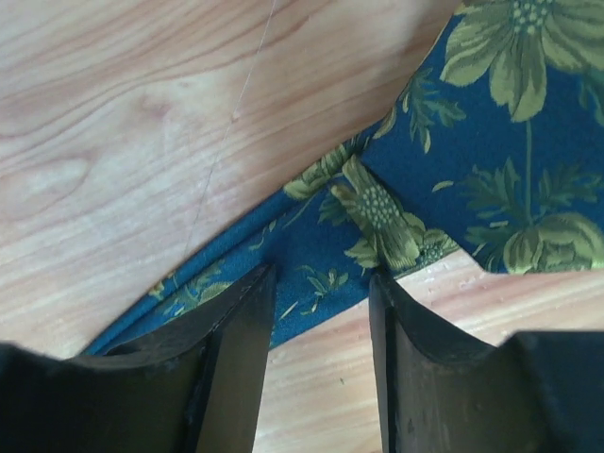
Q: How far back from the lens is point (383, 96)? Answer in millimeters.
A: 126 millimeters
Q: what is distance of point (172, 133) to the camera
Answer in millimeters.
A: 134 millimeters
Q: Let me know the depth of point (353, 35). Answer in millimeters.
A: 118 millimeters
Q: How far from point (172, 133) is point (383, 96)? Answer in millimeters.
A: 69 millimeters
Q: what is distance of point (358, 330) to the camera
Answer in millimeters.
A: 174 millimeters
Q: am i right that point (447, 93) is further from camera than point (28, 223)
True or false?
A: false
